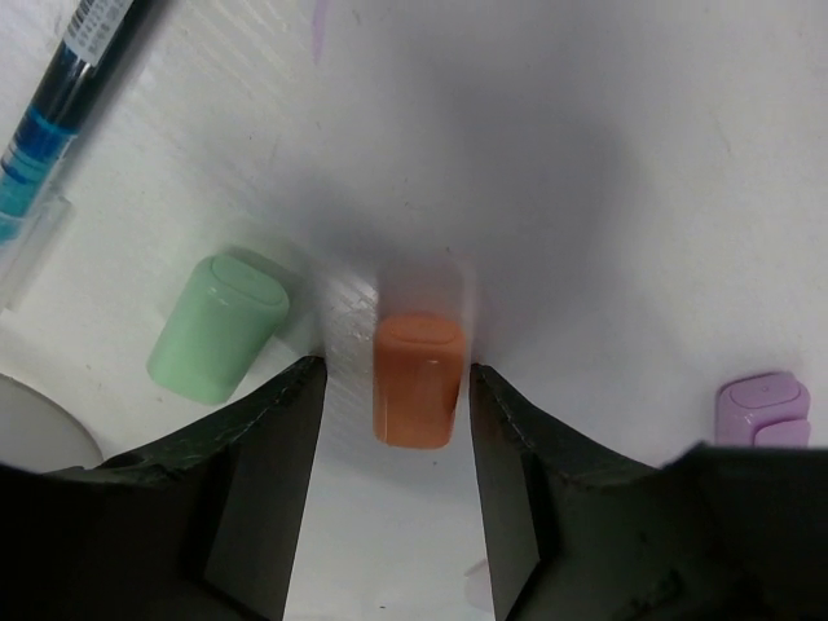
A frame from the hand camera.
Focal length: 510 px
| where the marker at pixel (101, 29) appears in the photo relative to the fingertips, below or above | above |
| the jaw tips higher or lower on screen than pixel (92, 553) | higher |
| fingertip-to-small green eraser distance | 5.1 cm |
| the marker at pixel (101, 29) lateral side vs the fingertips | left |
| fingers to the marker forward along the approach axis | 1.7 cm |
